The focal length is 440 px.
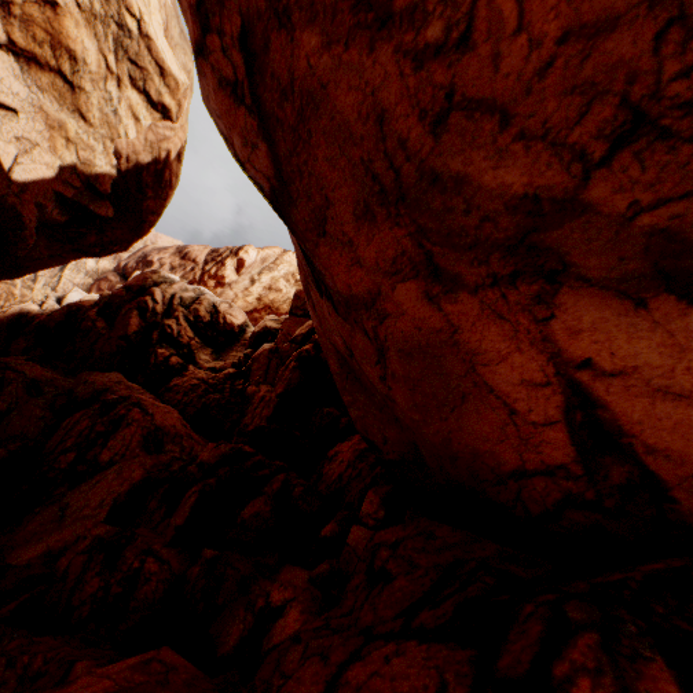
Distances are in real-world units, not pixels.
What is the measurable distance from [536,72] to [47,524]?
2234cm

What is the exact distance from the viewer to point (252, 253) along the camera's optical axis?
41718 millimetres

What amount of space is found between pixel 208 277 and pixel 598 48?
40021 mm

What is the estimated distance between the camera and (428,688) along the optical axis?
16.1 ft

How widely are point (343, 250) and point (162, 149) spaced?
20.3m

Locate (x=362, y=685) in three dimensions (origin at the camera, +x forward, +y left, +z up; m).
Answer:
(5.39, -0.18, -4.11)

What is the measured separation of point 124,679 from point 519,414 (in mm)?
9405

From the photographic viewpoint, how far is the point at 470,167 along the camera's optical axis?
16.9 ft

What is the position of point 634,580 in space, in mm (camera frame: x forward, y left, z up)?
(5051, -3168, -2586)

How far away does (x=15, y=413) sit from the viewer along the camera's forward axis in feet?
85.3

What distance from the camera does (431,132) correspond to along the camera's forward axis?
518 cm

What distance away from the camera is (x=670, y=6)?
3.72m

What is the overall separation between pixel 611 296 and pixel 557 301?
638 mm

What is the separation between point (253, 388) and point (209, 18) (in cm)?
2466

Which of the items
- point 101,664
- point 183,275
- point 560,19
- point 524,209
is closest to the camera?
point 560,19

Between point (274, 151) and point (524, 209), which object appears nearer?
point (524, 209)

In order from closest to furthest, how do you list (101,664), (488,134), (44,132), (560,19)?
1. (560,19)
2. (488,134)
3. (101,664)
4. (44,132)

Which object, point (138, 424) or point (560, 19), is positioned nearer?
point (560, 19)

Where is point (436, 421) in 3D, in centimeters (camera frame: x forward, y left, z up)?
(880, -175, -147)

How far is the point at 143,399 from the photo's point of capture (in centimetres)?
2322

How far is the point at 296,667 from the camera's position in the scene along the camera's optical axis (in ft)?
21.1

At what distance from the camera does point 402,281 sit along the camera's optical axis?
723 cm

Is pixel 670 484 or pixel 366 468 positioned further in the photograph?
pixel 366 468
